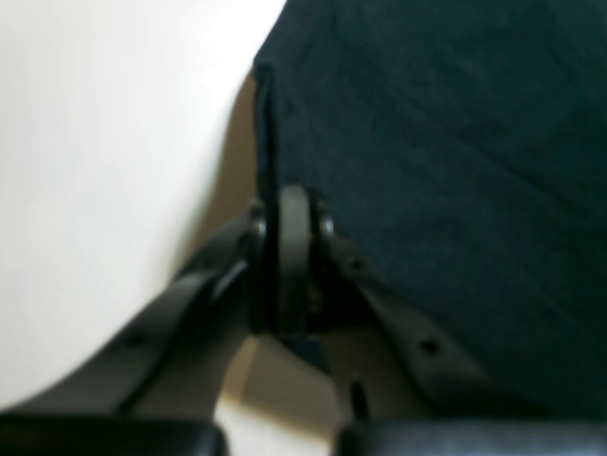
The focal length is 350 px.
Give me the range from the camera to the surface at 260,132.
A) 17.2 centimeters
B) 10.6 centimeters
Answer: A
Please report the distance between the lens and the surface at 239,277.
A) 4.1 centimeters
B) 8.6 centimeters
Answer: B
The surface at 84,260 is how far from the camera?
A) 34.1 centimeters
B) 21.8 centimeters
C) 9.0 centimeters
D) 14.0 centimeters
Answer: D
